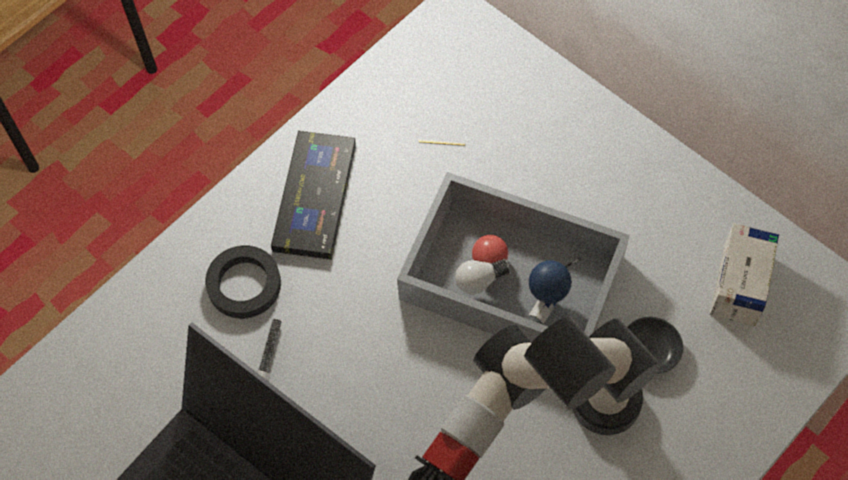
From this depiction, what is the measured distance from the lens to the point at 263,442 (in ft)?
6.038

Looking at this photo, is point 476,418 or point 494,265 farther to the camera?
point 494,265

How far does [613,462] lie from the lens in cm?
190.1

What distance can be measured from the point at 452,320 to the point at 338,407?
8.69 inches

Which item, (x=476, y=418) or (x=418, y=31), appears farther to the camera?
(x=418, y=31)

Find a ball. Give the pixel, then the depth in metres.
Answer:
(550, 282), 1.936 metres

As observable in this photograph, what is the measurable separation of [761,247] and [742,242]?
29mm

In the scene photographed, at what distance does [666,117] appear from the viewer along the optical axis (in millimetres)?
2335

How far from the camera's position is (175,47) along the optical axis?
129.14 inches

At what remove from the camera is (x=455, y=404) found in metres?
1.947

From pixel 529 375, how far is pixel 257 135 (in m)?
1.625

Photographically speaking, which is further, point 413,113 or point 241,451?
point 413,113

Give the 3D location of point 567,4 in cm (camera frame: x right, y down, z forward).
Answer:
(25.3, -41.6, 231.0)

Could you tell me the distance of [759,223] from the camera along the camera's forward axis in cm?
207.4

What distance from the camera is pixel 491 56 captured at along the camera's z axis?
2231 millimetres

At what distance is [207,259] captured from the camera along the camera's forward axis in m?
2.067

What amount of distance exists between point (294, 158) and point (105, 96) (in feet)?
4.122

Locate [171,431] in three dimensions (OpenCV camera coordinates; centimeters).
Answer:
(-37.2, 28.2, 192.6)
